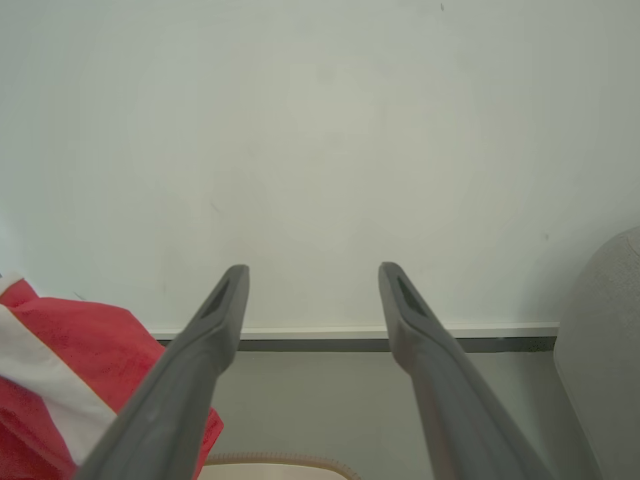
Estimate how far from the lens point x=542, y=323 is.
[a] 53.8 cm
[b] 25.6 cm
-> a
Distance of point x=132, y=297 from camera < 37 cm?
[a] Yes
[b] No
-> b
How much distance separates the camera from point x=390, y=254?
[a] 54.1 cm
[b] 33.6 cm
[c] 87.1 cm
[d] 140.2 cm
-> a
which is nearer, point x=58, y=21 or point x=536, y=18
[a] point x=58, y=21
[b] point x=536, y=18
-> b
distance from camera to point x=446, y=102?
[a] 189.9 cm
[b] 70.7 cm
[c] 43.2 cm
[d] 115.9 cm
-> c
What's the depth of point x=599, y=208 in this frame?
[a] 11.0 cm
[b] 44.4 cm
[c] 89.2 cm
[d] 22.1 cm
-> b
What distance separates point x=536, y=18 from point x=542, y=323?
[a] 24.4 cm
[b] 44.5 cm
-> b
I'm wondering how far point x=58, y=21 is from point x=599, y=208.
[a] 52.6 cm
[b] 80.6 cm
[c] 34.3 cm
[d] 22.4 cm
-> b
